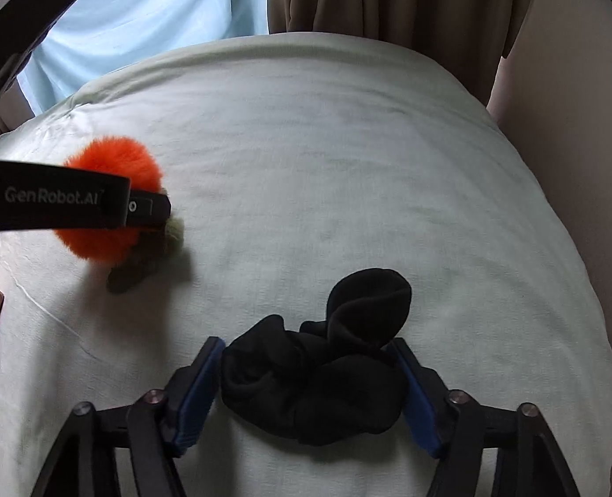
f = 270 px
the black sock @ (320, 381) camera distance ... 9 cm.
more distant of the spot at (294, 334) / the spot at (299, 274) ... The spot at (299, 274).
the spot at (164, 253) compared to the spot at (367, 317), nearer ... The spot at (367, 317).
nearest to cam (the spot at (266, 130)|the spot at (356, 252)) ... The spot at (356, 252).
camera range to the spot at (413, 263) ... 15 cm.
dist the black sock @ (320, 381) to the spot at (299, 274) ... 7 cm.
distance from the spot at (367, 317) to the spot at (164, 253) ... 12 cm.
